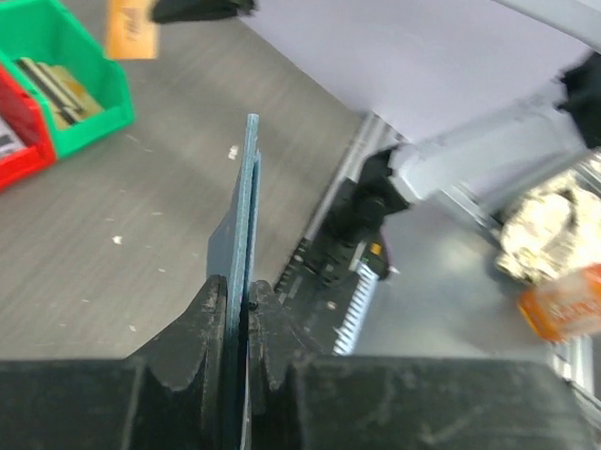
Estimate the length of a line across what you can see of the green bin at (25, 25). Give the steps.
True size ≈ 18.5 cm
Opposite edges: (9, 0), (106, 135)
Size in pixels = √((106 − 9)² + (135 − 0)²) = 166 px
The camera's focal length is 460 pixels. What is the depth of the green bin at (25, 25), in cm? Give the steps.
Distance = focal length × true size / size in pixels = 460 × 18.5 / 166 = 51.3 cm
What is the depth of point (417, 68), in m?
0.783
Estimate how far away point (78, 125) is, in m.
0.526
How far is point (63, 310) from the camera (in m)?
0.471
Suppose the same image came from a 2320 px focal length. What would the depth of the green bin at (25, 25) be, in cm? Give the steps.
Distance = focal length × true size / size in pixels = 2320 × 18.5 / 166 = 258.6 cm
